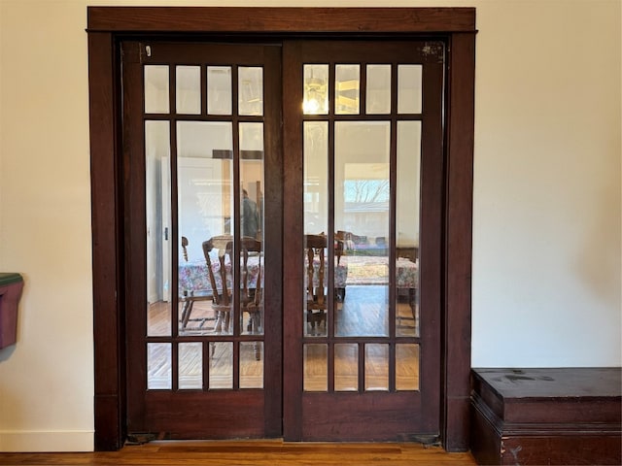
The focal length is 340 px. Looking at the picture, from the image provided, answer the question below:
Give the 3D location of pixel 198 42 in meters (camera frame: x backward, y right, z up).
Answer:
(-1.67, -0.55, 0.93)

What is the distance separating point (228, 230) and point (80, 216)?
0.69 m

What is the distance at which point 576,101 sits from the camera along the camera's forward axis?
162 centimetres

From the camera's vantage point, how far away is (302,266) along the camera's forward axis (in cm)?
171

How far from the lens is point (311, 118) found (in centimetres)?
167

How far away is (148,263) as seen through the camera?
5.63 feet

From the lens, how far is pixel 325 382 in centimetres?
174

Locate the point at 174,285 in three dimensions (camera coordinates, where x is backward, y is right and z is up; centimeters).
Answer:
(-172, -69, -27)

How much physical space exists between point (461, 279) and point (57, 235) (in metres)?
1.94

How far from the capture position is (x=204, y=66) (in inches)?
65.9

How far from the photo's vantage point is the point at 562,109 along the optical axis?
1616mm

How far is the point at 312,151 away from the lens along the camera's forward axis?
5.57 feet

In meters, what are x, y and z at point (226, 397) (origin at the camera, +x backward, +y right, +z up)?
(-1.74, -0.43, -0.84)

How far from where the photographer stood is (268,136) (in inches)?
67.1

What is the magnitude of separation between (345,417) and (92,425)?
123 cm

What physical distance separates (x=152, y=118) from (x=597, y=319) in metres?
2.38

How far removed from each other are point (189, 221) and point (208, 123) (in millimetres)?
498

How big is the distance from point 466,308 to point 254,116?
1.40 m
